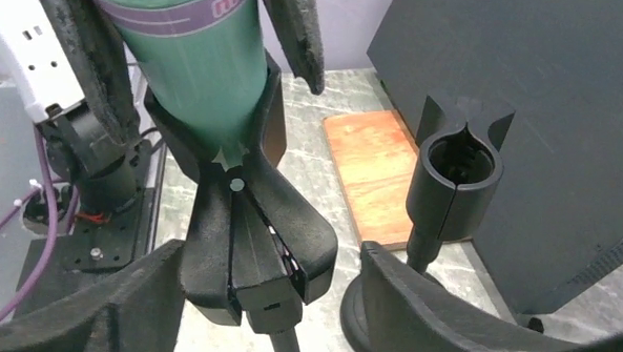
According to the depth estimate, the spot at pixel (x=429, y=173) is 23.4 cm from the camera.
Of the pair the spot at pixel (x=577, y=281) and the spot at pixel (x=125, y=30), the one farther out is the spot at pixel (x=577, y=281).
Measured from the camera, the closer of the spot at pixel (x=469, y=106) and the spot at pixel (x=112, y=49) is the spot at pixel (x=112, y=49).
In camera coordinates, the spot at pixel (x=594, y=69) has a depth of 37.5 cm.
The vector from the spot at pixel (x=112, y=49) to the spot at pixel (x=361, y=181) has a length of 45.8 cm.
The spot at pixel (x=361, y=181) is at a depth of 54.4 cm.
